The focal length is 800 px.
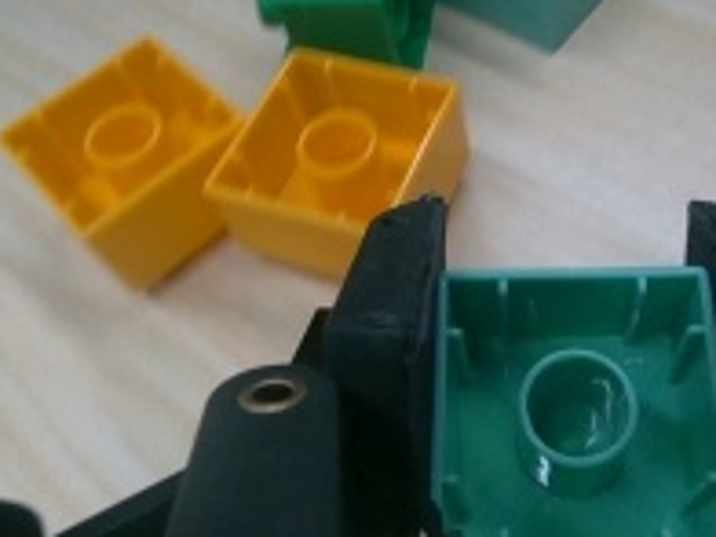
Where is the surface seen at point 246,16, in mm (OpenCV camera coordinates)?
(-25, -58, 184)

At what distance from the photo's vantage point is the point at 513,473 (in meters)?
0.087

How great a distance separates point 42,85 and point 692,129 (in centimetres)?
13.9

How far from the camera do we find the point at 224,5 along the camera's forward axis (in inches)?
7.37

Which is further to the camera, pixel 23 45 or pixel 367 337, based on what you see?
pixel 23 45

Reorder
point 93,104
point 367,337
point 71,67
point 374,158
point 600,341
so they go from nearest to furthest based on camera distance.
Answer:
point 367,337 < point 600,341 < point 374,158 < point 93,104 < point 71,67

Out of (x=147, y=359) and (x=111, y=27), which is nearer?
(x=147, y=359)

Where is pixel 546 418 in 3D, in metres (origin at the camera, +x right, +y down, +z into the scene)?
(0.022, 0.017, 0.090)

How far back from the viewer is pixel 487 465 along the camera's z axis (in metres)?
0.088

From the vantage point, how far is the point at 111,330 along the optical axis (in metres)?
0.147

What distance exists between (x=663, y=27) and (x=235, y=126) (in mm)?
90

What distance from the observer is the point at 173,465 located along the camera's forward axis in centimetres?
13.2

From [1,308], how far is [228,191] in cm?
5.5

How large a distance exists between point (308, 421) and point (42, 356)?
0.310 feet

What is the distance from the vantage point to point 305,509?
5.7 centimetres

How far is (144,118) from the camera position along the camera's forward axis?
0.143 m

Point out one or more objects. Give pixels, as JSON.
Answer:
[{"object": "green square plastic brick", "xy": [582, 440]}]

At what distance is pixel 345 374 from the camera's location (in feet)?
0.242
